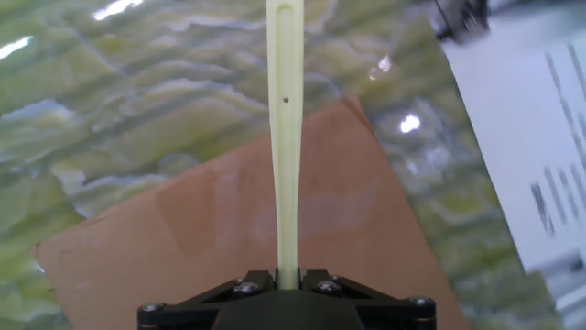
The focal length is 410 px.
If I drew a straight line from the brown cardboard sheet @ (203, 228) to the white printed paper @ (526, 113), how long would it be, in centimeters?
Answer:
28.9
